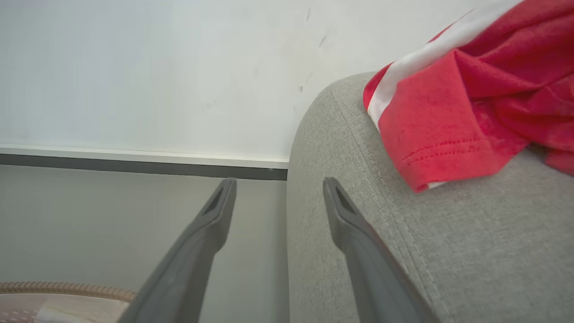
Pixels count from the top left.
measured depth of point 401,193: 4.8 inches
the white wall at pixel 135,67 distance from lens: 16.0 inches
the seat at pixel 404,246 depth (from camera): 4.1 inches
farther from camera (point 228,301 vs point 454,269): point 228,301
distance from point 454,269 to point 395,215: 1.4 inches
camera range to point 395,215: 4.6 inches
camera range to point 182,36: 14.7 inches
point 368,279 z distance from camera: 2.5 inches
